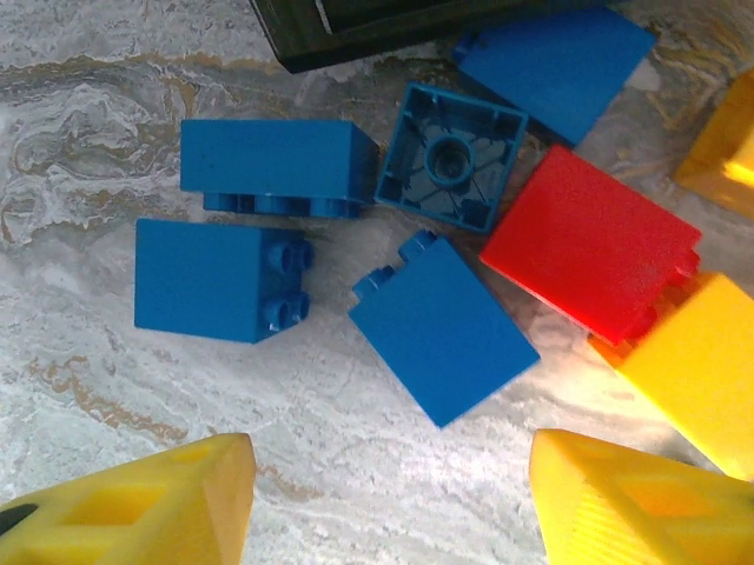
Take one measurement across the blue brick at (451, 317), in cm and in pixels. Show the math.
Actual size ≈ 3.2 cm
Edge pixels: (389, 367), (486, 290)
Size in the image = √((486 − 389)² + (367 − 290)²) = 124 px
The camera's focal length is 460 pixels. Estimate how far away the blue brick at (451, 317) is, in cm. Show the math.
Distance from the camera = focal length × actual size / size in the image = 460 × 3.2 / 124 = 11.9 cm
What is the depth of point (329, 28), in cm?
11.1
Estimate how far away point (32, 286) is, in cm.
17.7
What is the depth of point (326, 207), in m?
0.12
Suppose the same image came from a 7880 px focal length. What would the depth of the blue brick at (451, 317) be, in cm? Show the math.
Distance from the camera = focal length × actual size / size in the image = 7880 × 3.2 / 124 = 203.4 cm
